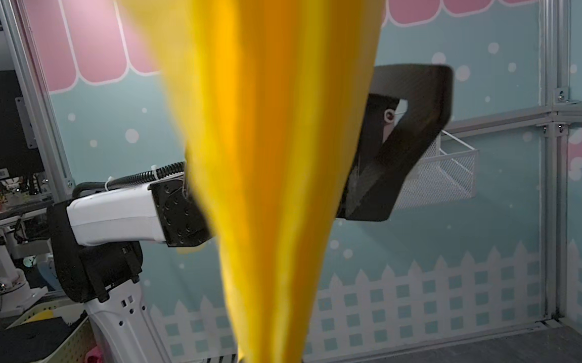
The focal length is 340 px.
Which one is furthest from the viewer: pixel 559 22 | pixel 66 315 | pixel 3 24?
pixel 66 315

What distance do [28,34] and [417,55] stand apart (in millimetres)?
771

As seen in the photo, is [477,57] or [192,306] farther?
[192,306]

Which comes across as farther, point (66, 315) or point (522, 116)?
point (66, 315)

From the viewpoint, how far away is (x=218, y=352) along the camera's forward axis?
78.8cm

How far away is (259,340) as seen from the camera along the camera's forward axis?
0.235ft

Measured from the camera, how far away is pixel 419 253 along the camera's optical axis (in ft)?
2.553

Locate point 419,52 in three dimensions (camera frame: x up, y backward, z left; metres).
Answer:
(0.244, -0.704, -0.256)

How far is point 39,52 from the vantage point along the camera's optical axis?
65.2cm

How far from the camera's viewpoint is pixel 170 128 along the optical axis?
69.6cm

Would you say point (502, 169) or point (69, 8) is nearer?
point (69, 8)

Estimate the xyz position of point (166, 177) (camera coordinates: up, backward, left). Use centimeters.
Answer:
(0.3, -30.6, 11.6)

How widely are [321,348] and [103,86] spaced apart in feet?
2.380

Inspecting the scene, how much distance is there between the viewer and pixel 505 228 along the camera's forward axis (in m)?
0.781

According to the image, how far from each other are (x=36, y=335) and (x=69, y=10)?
64.7 centimetres

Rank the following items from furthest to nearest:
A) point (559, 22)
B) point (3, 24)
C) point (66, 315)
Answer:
point (66, 315), point (559, 22), point (3, 24)

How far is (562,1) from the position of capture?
67.6 centimetres

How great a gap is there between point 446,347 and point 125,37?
34.78 inches

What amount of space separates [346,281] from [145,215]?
562 millimetres

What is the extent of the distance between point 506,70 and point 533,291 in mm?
476

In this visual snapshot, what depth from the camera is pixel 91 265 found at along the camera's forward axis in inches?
15.23

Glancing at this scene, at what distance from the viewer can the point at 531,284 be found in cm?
80.9

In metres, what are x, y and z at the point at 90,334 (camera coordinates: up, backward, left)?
(-0.326, -0.741, 0.457)
